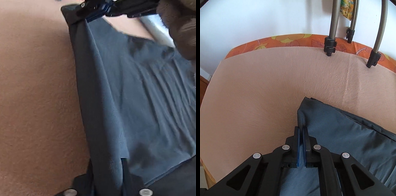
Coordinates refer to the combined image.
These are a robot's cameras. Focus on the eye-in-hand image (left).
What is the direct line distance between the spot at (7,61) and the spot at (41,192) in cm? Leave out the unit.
15
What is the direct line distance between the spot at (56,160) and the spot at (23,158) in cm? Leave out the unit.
3
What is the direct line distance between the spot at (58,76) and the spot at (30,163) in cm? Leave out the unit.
10
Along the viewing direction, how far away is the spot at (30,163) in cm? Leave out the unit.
12
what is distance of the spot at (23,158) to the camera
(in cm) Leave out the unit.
12
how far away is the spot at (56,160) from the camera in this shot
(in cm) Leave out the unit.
13
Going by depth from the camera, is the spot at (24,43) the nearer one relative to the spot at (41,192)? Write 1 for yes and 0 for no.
0
